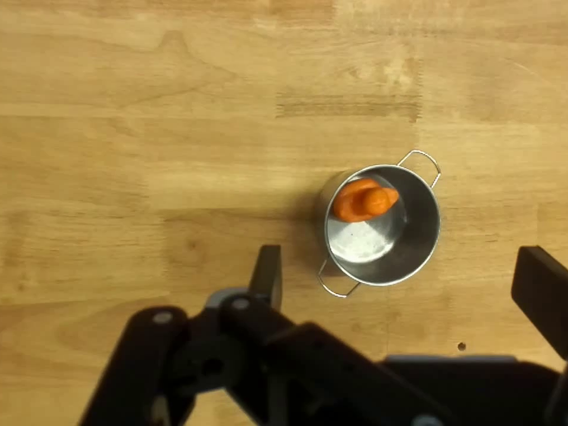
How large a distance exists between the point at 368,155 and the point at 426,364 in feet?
1.035

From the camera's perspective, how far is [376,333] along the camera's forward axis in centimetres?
41.2

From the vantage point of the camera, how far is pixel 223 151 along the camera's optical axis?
380 mm

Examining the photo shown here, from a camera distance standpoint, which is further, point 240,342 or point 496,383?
point 240,342

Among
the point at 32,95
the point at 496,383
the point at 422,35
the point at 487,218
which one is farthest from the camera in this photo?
the point at 487,218

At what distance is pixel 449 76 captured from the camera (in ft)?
1.285

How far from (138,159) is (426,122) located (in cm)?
25.7

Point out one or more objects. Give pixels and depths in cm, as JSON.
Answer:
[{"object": "cup", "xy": [418, 236], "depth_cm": 36.8}]

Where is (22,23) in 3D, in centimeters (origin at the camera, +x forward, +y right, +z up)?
(35.4, -20.2, 14.7)

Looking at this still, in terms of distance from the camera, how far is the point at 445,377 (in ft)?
0.290

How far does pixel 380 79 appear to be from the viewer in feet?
1.267

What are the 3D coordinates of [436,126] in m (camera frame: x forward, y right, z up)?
(0.396, 0.143, 0.081)

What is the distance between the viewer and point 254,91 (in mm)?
377

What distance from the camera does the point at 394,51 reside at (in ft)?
1.261

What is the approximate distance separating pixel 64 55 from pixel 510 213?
1.374 ft

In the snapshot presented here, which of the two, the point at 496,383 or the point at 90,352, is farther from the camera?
the point at 90,352

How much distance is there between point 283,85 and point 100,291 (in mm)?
236

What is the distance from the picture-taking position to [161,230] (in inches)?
15.05
